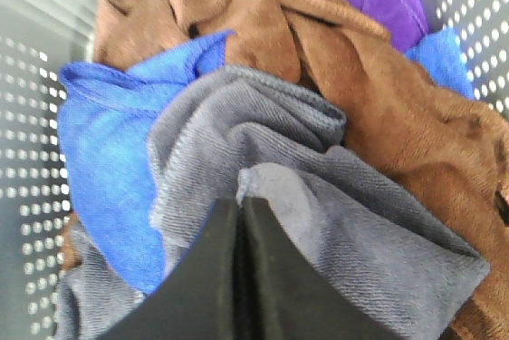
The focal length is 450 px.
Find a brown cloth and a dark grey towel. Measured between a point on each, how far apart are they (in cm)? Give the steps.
Brown cloth: at (449, 149), depth ≈ 19.9 cm
Dark grey towel: at (393, 259), depth ≈ 18.0 cm
Difference across the image ≈ 5.3 cm
Depth difference = 19.9 - 18.0 = 1.9 cm
Straight-line distance = √(difference across the image² + depth difference²) = √(5.3² + 1.9²) = 5.6 cm
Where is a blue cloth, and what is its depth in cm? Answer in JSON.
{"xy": [109, 112], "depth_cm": 24.7}
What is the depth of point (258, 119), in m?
0.22
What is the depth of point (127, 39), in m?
0.27
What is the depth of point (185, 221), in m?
0.21
